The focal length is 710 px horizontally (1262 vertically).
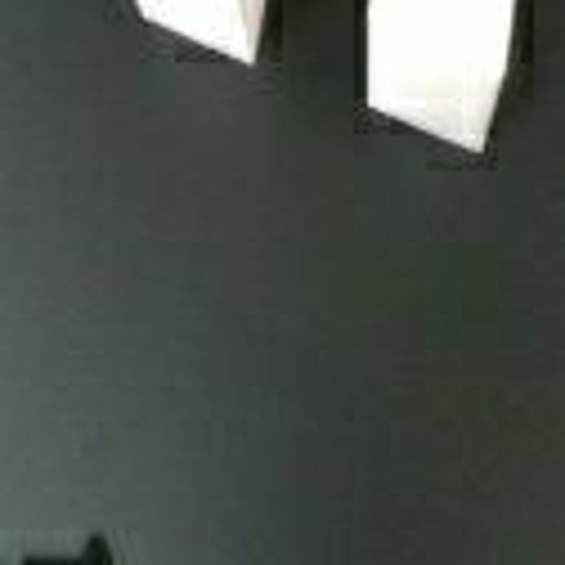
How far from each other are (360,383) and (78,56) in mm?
89

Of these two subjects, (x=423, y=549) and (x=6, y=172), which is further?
(x=6, y=172)

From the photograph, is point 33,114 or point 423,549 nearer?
point 423,549

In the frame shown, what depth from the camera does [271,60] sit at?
0.613 ft

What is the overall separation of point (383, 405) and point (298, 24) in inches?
2.41

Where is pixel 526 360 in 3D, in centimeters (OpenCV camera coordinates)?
(6.0, 1.1, 16.9)

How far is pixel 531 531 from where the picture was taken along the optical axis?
0.537 feet

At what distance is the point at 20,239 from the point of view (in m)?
0.188

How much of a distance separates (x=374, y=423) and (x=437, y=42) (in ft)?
0.177

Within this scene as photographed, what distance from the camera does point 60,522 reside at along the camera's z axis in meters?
0.177

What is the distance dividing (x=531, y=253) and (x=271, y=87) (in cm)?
7.1

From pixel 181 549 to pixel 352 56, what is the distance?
0.081m

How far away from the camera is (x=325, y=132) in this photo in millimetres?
183

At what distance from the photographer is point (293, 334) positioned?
17.7 cm

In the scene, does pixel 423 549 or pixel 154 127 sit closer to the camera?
pixel 423 549

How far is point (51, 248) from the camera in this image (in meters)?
0.187

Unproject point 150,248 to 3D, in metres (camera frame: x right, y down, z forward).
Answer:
(-0.033, -0.005, 0.184)

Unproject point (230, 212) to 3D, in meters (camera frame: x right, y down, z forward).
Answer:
(-0.013, -0.010, 0.183)

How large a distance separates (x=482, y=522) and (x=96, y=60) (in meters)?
0.119

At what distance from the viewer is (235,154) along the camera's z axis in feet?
0.605

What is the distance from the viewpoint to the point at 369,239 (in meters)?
0.178
